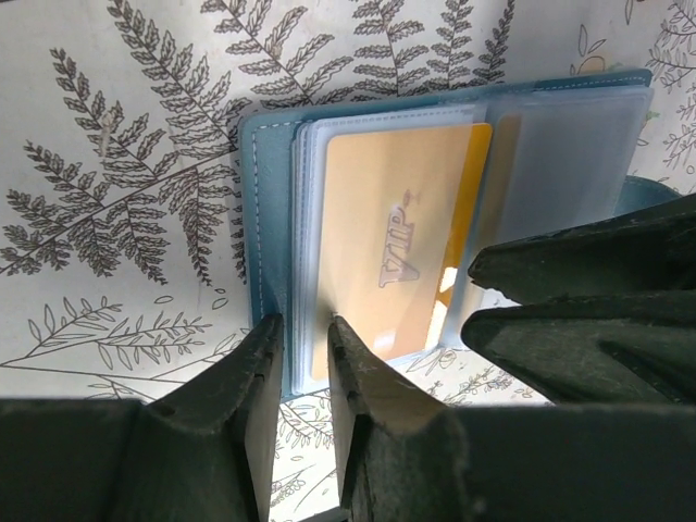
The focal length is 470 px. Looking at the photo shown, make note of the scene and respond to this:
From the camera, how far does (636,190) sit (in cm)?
19.6

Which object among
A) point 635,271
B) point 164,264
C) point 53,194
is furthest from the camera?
point 635,271

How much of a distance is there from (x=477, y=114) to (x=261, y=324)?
0.088 meters

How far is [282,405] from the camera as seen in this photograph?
0.567 feet

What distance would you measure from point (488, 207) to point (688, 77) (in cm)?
11.1

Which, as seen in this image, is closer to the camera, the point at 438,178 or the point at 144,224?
the point at 144,224

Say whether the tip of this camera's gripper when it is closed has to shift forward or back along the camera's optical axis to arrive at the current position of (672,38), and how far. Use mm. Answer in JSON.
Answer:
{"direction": "forward", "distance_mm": 33}

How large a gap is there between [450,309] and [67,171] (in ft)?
0.439

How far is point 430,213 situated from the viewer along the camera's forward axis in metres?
0.149

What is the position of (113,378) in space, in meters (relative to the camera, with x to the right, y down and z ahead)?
(-0.070, 0.035, 0.132)

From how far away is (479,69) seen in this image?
146mm

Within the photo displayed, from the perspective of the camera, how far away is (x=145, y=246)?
12.0cm

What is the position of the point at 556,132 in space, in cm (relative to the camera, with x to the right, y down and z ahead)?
(6.7, -4.2, 15.6)

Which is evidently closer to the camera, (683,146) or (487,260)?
(487,260)

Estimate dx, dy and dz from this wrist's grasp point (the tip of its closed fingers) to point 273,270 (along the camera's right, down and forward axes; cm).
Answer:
(-0.8, -1.8, -1.1)

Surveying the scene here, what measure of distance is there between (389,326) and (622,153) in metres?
0.104

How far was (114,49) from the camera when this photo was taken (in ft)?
0.317

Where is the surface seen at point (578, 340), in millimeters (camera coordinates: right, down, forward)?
(57, 20, 122)

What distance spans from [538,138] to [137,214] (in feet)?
0.407

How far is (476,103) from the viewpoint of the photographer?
0.460 ft

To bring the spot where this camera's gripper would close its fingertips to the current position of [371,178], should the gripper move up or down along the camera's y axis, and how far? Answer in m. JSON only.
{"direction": "up", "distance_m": 0.043}

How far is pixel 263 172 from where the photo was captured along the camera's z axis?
122 mm

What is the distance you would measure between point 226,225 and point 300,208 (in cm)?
2.1

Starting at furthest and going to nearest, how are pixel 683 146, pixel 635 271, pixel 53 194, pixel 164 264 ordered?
1. pixel 683 146
2. pixel 635 271
3. pixel 164 264
4. pixel 53 194

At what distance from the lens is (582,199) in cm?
17.7

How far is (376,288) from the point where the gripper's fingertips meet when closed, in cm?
2.7
